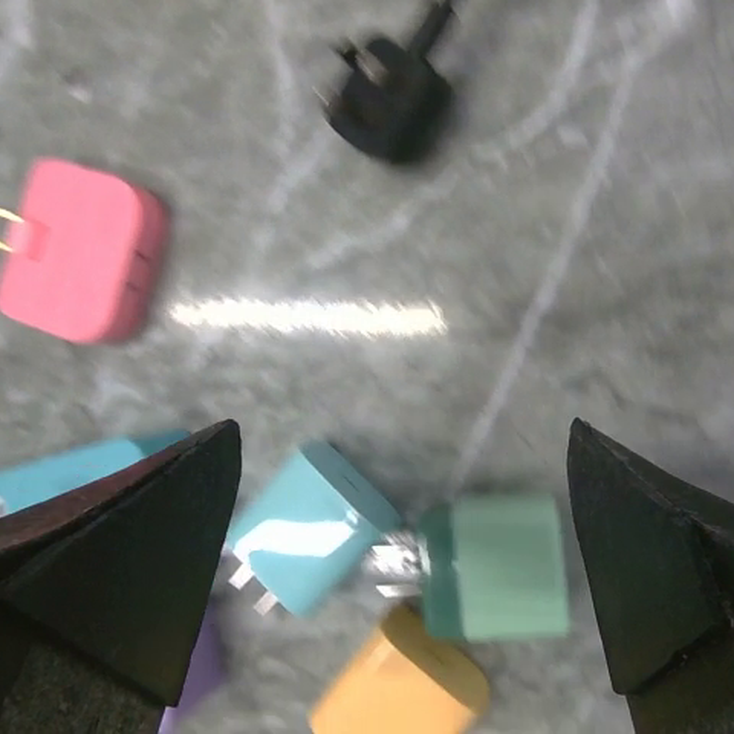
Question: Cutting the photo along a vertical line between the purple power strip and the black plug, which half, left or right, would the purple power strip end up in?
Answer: left

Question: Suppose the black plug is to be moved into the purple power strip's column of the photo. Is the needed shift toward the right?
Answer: no

